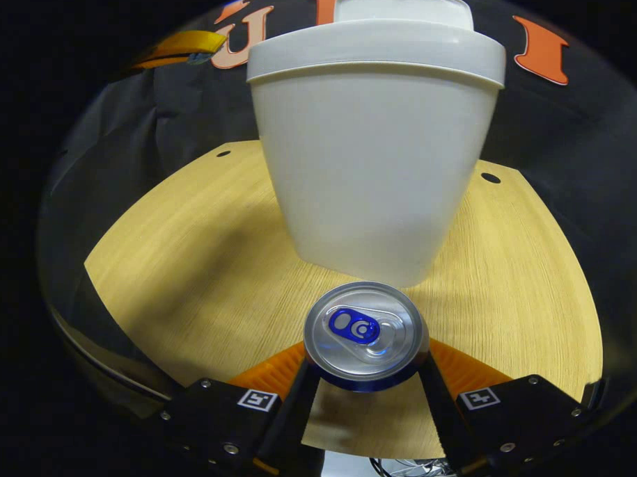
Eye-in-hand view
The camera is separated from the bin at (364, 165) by 140 mm.
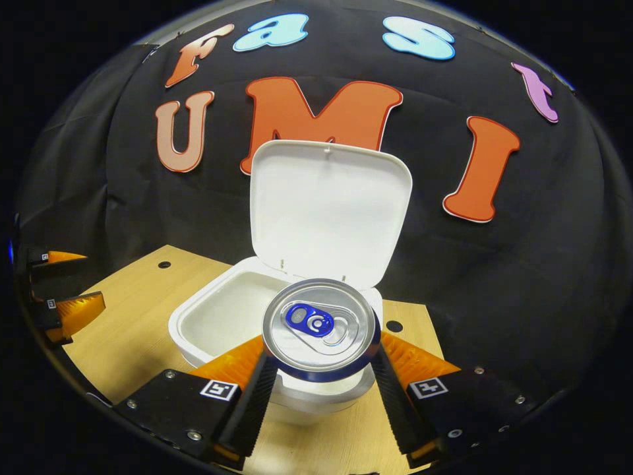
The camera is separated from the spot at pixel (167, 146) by 526 mm.
